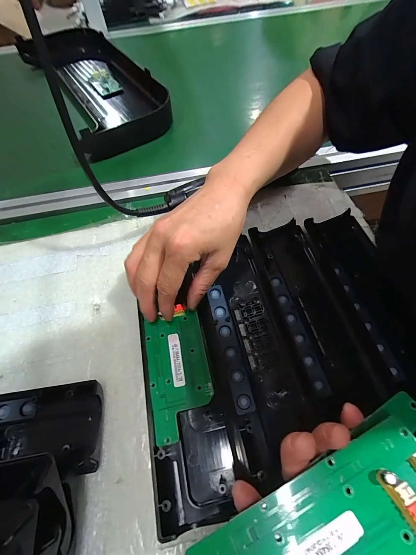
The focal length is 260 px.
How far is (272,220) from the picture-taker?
13.28 inches

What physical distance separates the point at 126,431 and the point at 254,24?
3.369 feet

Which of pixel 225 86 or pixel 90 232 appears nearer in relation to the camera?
pixel 90 232

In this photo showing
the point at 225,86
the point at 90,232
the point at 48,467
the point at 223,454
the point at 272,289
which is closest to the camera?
the point at 48,467

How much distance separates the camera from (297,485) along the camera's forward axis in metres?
0.140

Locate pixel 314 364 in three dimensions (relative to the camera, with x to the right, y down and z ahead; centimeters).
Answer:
(9.9, 8.1, 23.6)

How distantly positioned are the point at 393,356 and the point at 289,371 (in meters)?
0.096

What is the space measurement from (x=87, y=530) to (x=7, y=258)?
30.2 cm

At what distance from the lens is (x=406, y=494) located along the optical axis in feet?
0.413

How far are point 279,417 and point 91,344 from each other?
7.61 inches

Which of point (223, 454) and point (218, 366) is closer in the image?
point (223, 454)

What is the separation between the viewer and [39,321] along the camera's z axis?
0.930 ft

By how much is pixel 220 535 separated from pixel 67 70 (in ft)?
2.668

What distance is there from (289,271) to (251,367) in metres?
0.116

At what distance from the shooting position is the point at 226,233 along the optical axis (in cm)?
22.3

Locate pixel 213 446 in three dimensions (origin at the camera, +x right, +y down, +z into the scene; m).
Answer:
(0.005, 0.140, 0.212)

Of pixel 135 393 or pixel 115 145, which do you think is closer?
pixel 135 393

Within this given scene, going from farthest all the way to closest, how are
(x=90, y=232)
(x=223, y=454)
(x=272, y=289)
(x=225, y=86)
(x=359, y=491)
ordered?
1. (x=225, y=86)
2. (x=90, y=232)
3. (x=272, y=289)
4. (x=223, y=454)
5. (x=359, y=491)

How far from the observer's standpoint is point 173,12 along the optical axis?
753 millimetres

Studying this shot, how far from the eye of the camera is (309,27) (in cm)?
82.4

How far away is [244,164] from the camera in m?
0.235

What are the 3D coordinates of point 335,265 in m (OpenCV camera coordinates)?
(0.145, -0.013, 0.290)

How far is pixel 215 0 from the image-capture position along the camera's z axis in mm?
750
